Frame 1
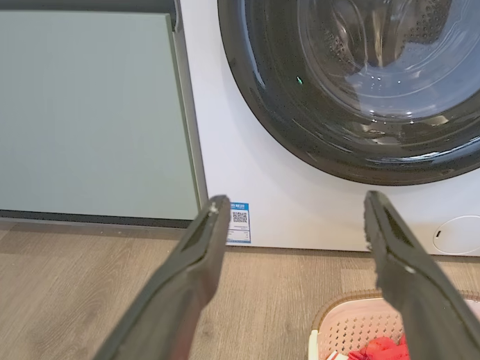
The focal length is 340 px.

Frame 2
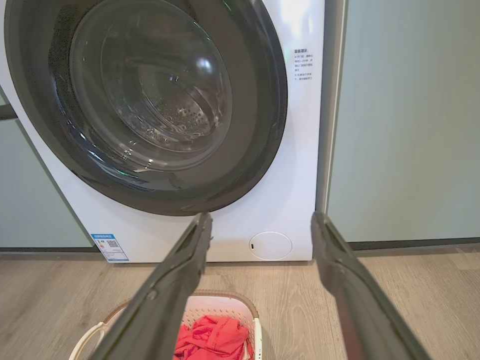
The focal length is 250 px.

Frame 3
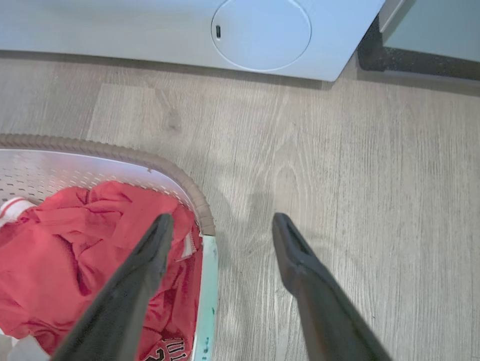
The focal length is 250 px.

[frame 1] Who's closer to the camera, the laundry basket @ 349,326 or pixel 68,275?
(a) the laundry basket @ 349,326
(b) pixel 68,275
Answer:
a
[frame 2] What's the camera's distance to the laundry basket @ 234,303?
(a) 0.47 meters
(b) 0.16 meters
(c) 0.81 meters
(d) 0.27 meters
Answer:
a
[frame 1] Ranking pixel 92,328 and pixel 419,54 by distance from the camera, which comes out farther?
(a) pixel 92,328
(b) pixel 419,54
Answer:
a
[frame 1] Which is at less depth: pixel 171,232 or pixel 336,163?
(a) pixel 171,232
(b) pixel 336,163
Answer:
b
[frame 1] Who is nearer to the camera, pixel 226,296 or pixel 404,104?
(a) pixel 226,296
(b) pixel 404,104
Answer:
b
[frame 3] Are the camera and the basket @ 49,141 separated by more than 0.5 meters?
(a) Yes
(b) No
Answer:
b
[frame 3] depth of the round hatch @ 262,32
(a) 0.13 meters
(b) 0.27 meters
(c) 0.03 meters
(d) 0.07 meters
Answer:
b
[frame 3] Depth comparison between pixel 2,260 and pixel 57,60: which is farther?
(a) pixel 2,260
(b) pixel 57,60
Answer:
b
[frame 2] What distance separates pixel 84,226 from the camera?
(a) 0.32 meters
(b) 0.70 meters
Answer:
b
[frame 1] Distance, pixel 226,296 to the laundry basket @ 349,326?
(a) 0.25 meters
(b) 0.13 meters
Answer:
a
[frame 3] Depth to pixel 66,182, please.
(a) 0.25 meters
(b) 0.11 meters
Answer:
a
